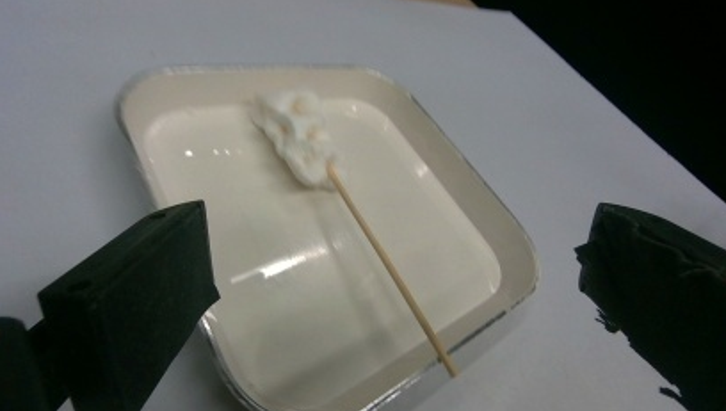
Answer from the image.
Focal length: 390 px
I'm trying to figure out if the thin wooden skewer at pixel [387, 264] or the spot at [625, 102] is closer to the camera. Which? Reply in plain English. Looking at the thin wooden skewer at pixel [387, 264] and the spot at [625, 102], the camera sits closer to the thin wooden skewer at pixel [387, 264].
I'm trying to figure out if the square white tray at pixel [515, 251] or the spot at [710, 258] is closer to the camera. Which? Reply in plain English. Looking at the square white tray at pixel [515, 251] and the spot at [710, 258], the camera sits closer to the spot at [710, 258].
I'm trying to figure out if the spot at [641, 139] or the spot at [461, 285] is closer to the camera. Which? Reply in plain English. Looking at the spot at [641, 139] and the spot at [461, 285], the camera sits closer to the spot at [461, 285].
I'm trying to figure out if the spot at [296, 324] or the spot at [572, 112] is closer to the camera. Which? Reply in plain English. Looking at the spot at [296, 324] and the spot at [572, 112], the camera sits closer to the spot at [296, 324].
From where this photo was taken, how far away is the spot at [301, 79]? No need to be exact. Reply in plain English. Looking through the camera, the spot at [301, 79] is about 20 cm away.
